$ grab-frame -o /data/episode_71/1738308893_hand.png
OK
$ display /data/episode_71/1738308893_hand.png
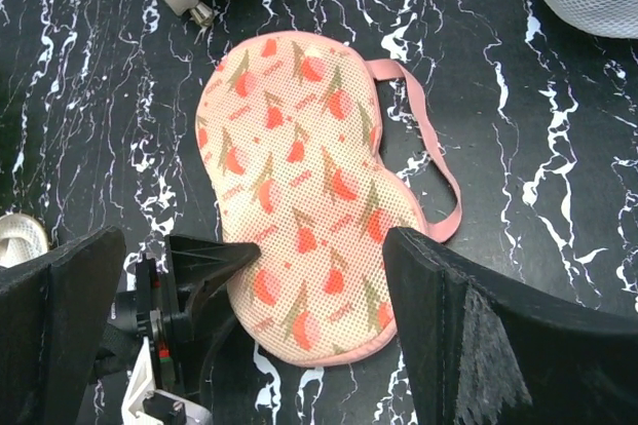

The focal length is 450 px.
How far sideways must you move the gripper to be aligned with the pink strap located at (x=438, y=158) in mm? right by 158mm
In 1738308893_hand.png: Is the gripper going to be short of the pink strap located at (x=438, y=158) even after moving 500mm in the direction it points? nope
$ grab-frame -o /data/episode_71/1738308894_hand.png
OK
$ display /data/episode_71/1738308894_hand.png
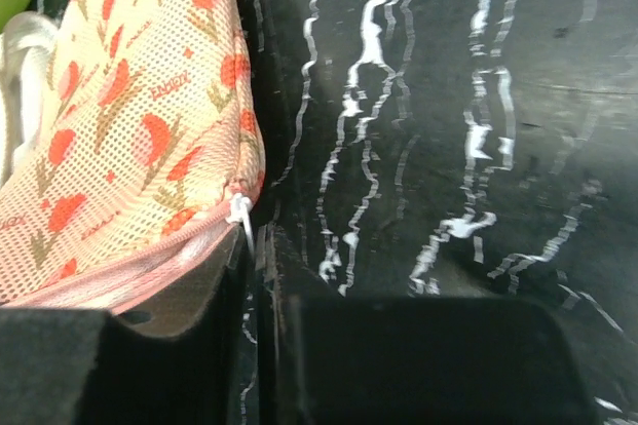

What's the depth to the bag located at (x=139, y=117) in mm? 227mm
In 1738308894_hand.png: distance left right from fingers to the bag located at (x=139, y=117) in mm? left by 60mm
